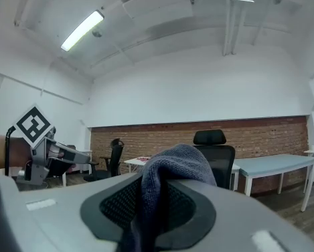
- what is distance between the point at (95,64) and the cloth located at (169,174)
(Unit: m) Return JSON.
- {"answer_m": 3.38}
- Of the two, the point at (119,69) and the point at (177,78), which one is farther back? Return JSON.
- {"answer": "point at (119,69)"}
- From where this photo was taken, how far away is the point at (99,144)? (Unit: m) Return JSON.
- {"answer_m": 2.60}
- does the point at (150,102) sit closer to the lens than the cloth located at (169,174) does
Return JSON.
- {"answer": false}
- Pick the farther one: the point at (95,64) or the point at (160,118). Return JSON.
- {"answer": "point at (95,64)"}
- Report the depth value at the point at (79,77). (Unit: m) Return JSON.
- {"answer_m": 2.56}
